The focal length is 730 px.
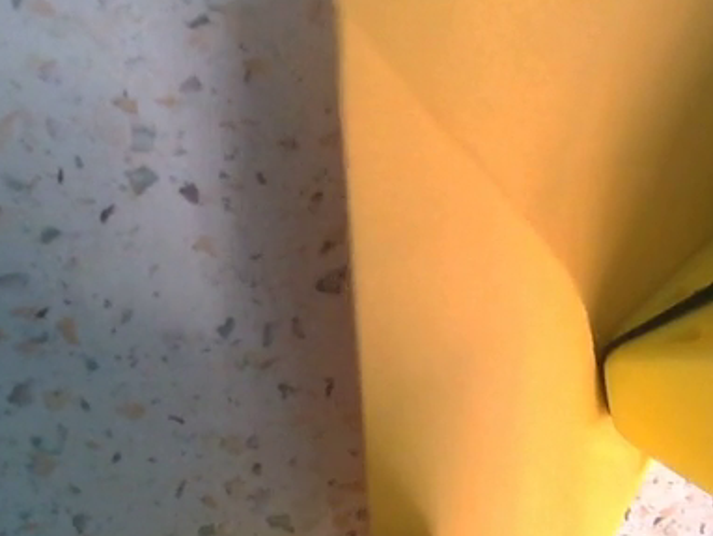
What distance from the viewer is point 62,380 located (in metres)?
0.082

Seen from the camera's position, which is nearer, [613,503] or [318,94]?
[318,94]

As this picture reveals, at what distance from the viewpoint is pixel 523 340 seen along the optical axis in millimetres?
105

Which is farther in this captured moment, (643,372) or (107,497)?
(643,372)

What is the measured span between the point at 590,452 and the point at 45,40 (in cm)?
9.6

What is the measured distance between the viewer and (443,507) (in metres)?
0.104

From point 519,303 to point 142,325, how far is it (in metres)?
0.052

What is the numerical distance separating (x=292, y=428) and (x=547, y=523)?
47 millimetres

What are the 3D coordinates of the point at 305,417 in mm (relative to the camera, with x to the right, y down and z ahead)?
(-7, 20, 95)

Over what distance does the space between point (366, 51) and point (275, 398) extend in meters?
0.045

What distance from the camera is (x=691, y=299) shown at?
0.364 ft

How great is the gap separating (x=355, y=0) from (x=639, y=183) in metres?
0.054

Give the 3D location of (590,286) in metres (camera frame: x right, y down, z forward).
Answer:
(0.037, 0.003, 0.112)

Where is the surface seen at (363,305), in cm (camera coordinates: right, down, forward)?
(0.1, 0.5, 9.6)

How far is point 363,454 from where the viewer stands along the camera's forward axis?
0.100m

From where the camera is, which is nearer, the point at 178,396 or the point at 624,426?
the point at 178,396

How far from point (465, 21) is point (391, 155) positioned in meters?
0.021

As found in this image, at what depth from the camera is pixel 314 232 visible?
9.3 centimetres

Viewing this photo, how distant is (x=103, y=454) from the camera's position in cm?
8.5

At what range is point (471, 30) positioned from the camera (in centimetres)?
9.7

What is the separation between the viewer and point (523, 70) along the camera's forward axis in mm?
101
